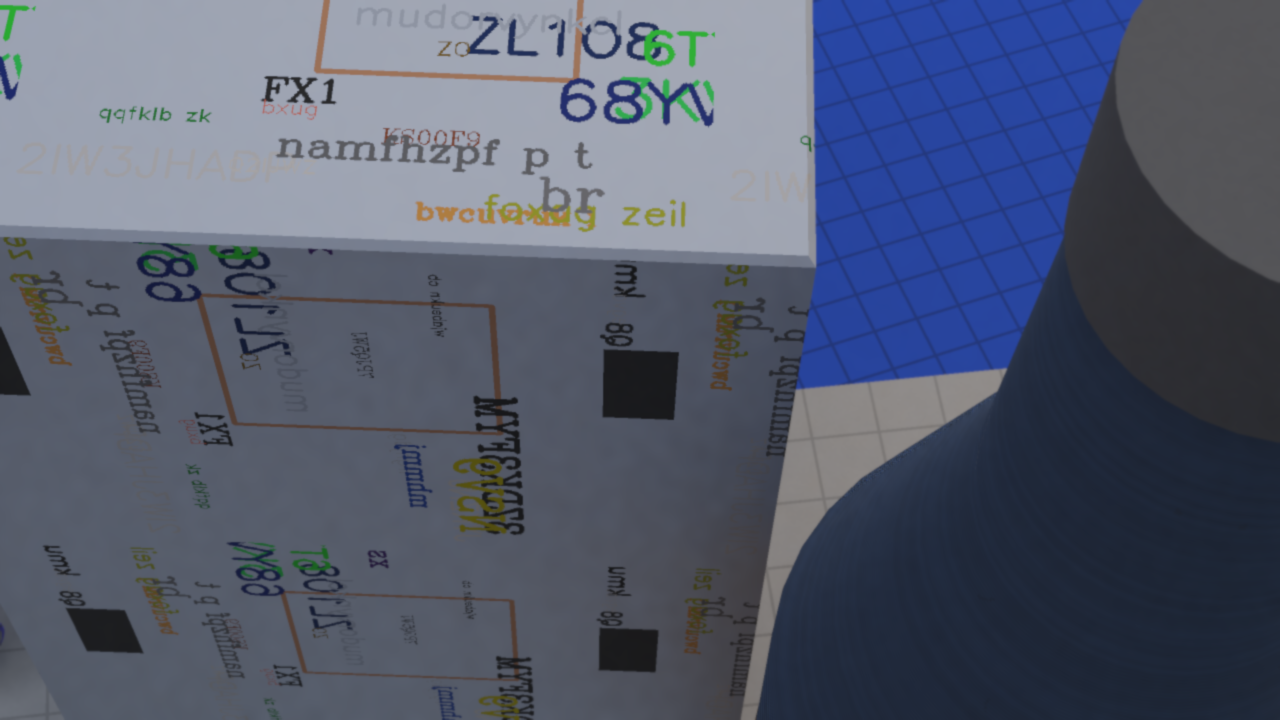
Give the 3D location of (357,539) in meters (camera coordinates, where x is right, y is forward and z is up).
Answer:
(-0.033, 0.255, -0.021)

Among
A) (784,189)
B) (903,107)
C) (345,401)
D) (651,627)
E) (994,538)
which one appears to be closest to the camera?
(994,538)

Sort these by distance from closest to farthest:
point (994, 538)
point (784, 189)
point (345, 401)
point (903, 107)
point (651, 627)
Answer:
point (994, 538) < point (784, 189) < point (345, 401) < point (651, 627) < point (903, 107)

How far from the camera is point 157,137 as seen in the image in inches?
8.16

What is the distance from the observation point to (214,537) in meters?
0.26

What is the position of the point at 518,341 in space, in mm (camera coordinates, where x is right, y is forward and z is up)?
(-12, 215, 2)

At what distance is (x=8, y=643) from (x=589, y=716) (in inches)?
4.64

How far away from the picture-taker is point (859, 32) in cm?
43.7

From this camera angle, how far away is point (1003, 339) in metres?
0.40

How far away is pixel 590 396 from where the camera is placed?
0.22 m

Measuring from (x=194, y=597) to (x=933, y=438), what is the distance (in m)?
0.11

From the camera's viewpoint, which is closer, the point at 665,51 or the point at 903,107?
the point at 665,51

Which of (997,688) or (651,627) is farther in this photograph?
(651,627)

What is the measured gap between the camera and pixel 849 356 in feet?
1.30

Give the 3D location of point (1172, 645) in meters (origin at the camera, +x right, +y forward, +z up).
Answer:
(0.042, 0.169, -0.022)

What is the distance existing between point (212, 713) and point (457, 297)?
0.388ft

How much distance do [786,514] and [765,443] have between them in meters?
0.15

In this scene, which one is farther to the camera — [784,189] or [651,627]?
[651,627]

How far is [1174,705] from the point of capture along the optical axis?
0.576ft

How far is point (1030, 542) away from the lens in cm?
17.0

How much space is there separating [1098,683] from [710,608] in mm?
97

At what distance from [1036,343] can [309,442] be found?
0.327 ft

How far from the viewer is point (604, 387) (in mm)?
222
